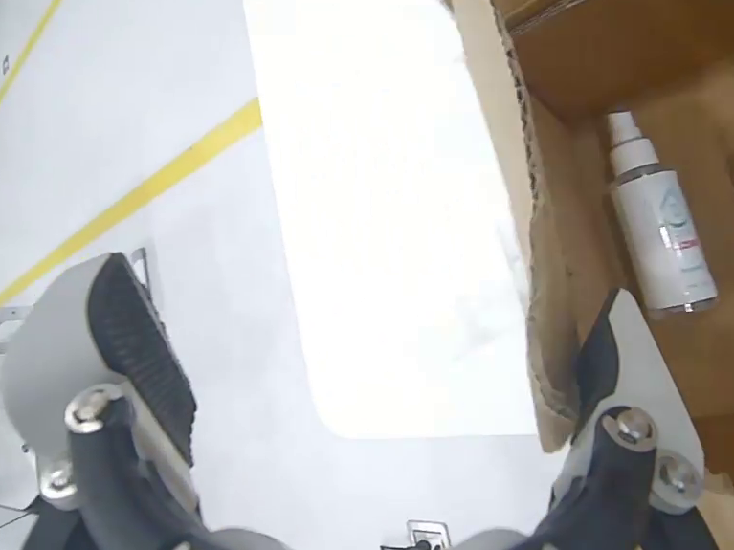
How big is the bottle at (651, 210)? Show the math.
Actual size ≈ 13.5 cm
Opposite edges: (619, 112), (685, 312)
Size in the image = √((685 - 619)² + (312 - 112)²) = 211 px
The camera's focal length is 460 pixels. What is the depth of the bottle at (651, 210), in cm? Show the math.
Distance from the camera = focal length · actual size / size in the image = 460 · 13.5 / 211 = 29.4 cm
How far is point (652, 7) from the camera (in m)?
0.210
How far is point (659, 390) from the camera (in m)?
0.087
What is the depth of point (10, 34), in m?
2.814
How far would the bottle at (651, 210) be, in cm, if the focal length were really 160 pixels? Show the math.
Distance from the camera = focal length · actual size / size in the image = 160 · 13.5 / 211 = 10.2 cm
